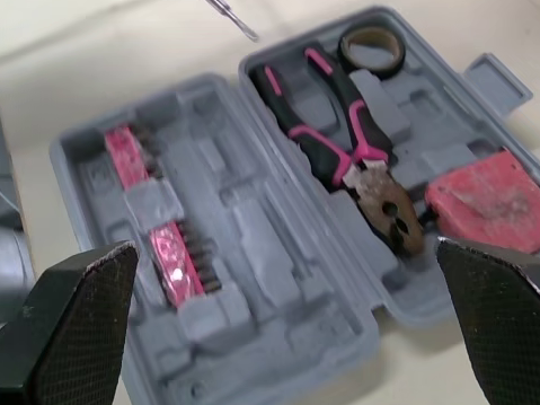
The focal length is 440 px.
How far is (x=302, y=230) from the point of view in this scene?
23.5 centimetres

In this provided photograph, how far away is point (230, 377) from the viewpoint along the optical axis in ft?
0.68

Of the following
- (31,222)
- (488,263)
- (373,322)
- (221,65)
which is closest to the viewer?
(488,263)

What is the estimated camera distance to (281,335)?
0.713 ft

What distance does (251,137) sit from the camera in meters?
0.26

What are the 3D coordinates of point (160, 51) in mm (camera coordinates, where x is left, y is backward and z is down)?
(81, -327, -111)

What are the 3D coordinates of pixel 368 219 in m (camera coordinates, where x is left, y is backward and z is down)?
(-0.053, -0.241, 0.009)

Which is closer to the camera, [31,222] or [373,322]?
[373,322]

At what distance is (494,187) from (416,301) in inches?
3.01

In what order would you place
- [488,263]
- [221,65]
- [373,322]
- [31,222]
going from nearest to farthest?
1. [488,263]
2. [373,322]
3. [31,222]
4. [221,65]

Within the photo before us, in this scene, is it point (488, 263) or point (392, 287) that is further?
point (392, 287)

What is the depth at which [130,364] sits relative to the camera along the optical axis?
0.20 m

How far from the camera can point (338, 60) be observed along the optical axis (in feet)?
1.02

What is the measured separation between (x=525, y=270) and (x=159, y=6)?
349mm

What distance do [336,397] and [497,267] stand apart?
6.03 inches

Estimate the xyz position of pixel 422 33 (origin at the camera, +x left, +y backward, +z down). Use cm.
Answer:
(-11.0, -32.9, -12.2)

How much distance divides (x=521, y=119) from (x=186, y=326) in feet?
0.79

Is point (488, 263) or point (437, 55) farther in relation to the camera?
point (437, 55)

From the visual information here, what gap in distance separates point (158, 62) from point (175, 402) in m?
0.23

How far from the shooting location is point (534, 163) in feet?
0.82

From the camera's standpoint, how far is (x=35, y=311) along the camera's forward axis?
0.207 ft

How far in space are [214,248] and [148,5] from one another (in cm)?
22.6

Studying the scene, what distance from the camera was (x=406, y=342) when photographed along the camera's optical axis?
220mm
